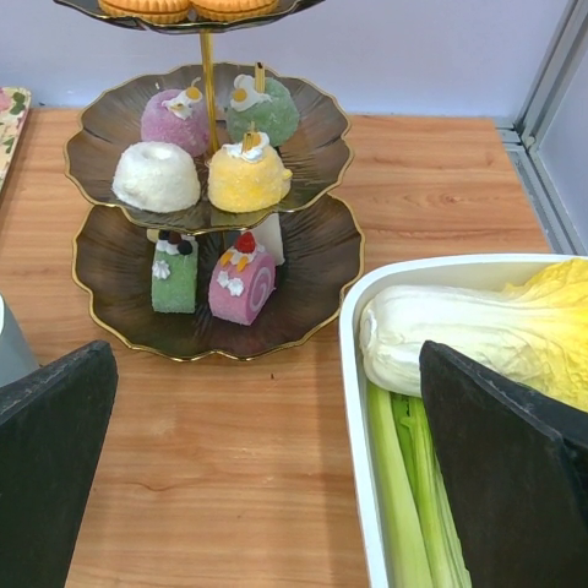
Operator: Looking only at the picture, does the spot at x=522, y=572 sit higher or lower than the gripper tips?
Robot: lower
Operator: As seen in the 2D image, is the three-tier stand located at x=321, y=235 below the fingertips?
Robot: no
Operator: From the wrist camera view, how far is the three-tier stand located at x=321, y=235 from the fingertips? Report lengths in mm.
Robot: 344
